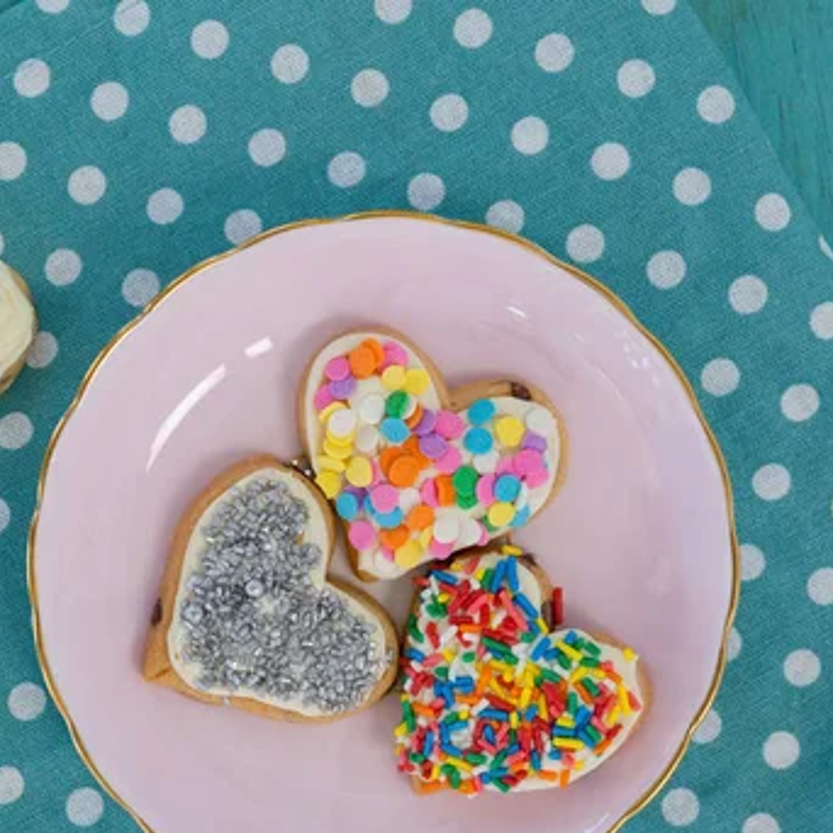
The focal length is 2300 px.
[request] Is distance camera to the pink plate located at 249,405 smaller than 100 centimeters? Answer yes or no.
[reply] yes
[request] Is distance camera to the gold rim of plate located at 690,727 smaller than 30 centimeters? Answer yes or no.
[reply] no
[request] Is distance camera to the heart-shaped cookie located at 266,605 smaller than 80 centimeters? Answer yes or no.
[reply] yes
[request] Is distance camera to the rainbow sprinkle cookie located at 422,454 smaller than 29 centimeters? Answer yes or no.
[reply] no
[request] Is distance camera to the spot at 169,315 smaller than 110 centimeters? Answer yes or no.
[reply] yes
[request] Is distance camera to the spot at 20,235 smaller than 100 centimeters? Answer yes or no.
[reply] yes
